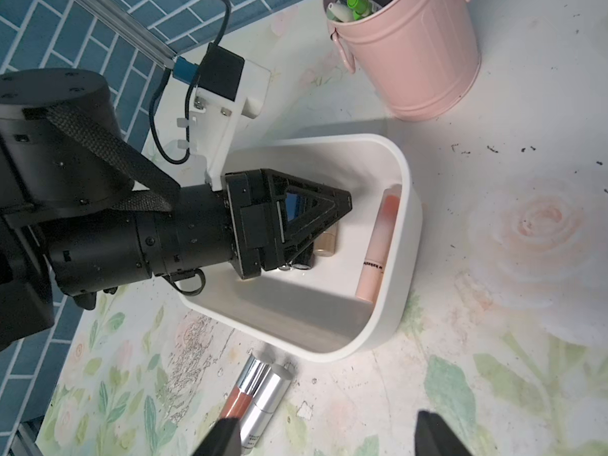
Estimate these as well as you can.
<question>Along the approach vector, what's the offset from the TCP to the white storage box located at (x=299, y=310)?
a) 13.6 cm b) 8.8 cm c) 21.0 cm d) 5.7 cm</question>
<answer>c</answer>
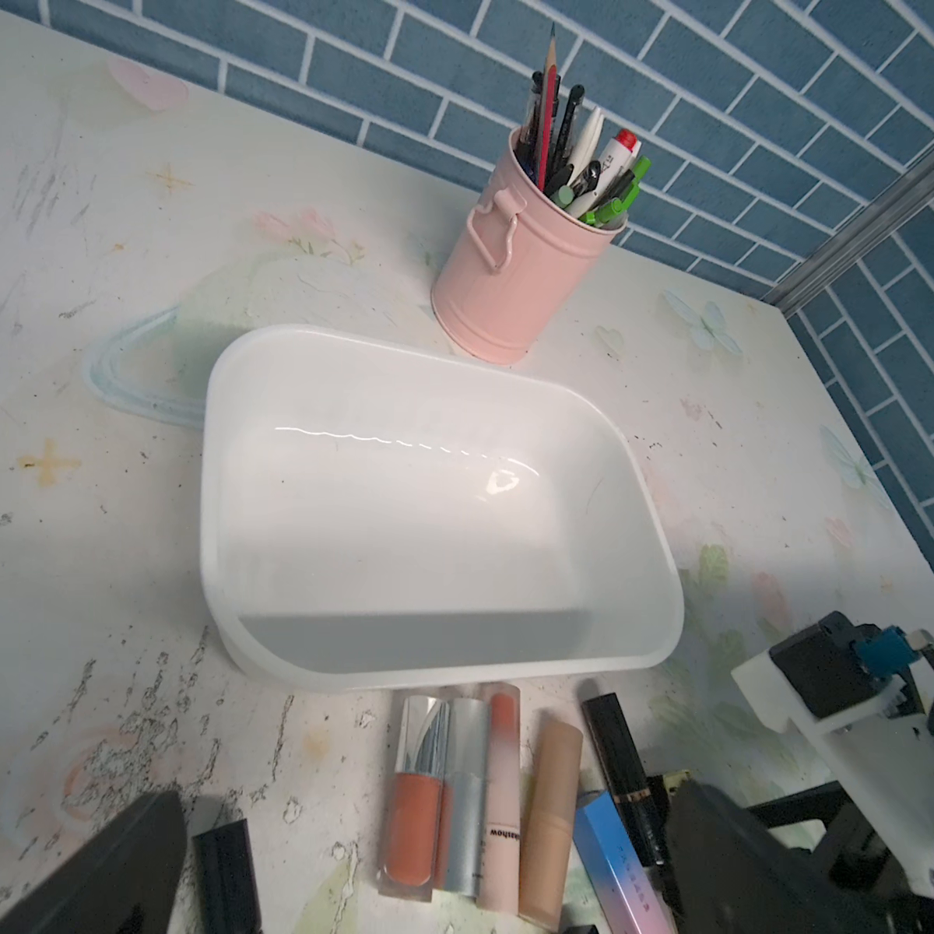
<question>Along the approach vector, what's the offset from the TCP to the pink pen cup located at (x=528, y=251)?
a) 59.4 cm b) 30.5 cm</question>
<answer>b</answer>
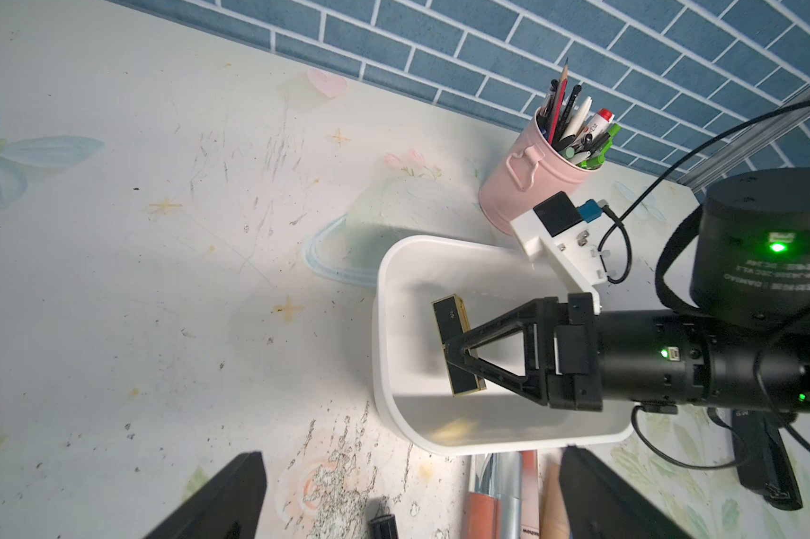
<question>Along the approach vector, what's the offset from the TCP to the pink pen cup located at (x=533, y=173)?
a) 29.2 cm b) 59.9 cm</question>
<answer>a</answer>
